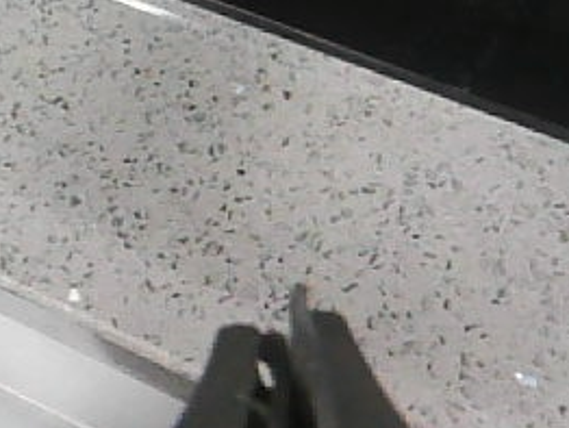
measured depth of the spot at pixel (431, 94)	26.6 cm
measured depth of the spot at pixel (478, 248)	25.0 cm
measured depth of the spot at pixel (170, 266)	25.3 cm
